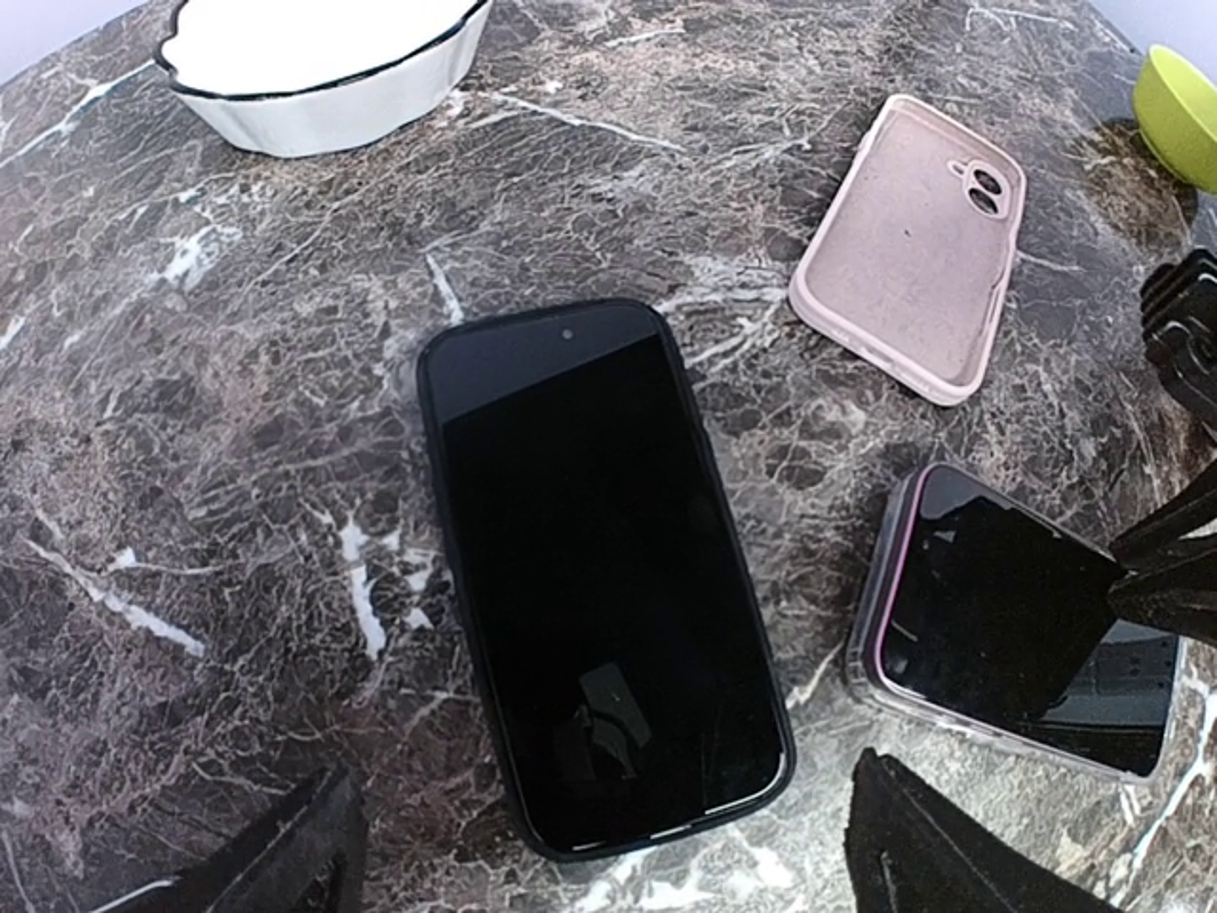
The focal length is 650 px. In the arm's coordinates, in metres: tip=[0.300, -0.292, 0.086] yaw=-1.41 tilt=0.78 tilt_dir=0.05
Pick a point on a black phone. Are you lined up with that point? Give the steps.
Black phone: pixel (615, 628)
Where the gripper would land if lowered straight down: (581, 764)
Offset right in the image ≈ 0.009 m
Offset up in the image ≈ 0.035 m
Image right, in the arm's axes = (cos(yaw), sin(yaw)) = (cos(-1.41), sin(-1.41)) = (0.160, -0.987)
Image up, in the arm's axes = (-sin(yaw), cos(yaw)) = (0.987, 0.160)
Move = offset right × image right + offset up × image up = 0.009 × (0.160, -0.987) + 0.035 × (0.987, 0.160) = (0.036, -0.003) m
Target = tip + move = (0.300, -0.292) + (0.036, -0.003) = (0.336, -0.295) m
Distance to move = √(0.036² + (-0.003)²) = 0.036 m
Lined up (within 0.02 m)? 0.036 ≥ 0.02, so no
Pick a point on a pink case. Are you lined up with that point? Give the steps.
Pink case: pixel (902, 276)
Where the gripper would land if lowered straight down: (581, 764)
Offset right in the image ≈ 0.119 m
Offset up in the image ≈ 0.156 m
Image right, in the arm's axes = (cos(yaw), sin(yaw)) = (cos(-1.41), sin(-1.41)) = (0.160, -0.987)
Image up, in the arm's axes = (-sin(yaw), cos(yaw)) = (0.987, 0.160)
Move = offset right × image right + offset up × image up = 0.119 × (0.160, -0.987) + 0.156 × (0.987, 0.160) = (0.173, -0.092) m
Target = tip + move = (0.300, -0.292) + (0.173, -0.092) = (0.473, -0.384) m
Distance to move = √(0.173² + (-0.092)²) = 0.196 m
Lined up (within 0.02 m)? 0.196 ≥ 0.02, so no
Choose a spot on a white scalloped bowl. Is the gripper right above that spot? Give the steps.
White scalloped bowl: pixel (293, 77)
Where the gripper would land if lowered straight down: (581, 764)
Offset right in the image ≈ -0.101 m
Offset up in the image ≈ 0.206 m
Image right, in the arm's axes = (cos(yaw), sin(yaw)) = (cos(-1.41), sin(-1.41)) = (0.160, -0.987)
Image up, in the arm's axes = (-sin(yaw), cos(yaw)) = (0.987, 0.160)
Move = offset right × image right + offset up × image up = -0.101 × (0.160, -0.987) + 0.206 × (0.987, 0.160) = (0.187, 0.133) m
Target = tip + move = (0.300, -0.292) + (0.187, 0.133) = (0.487, -0.159) m
Distance to move = √(0.187² + 0.133²) = 0.229 m
Lined up (within 0.02 m)? 0.229 ≥ 0.02, so no
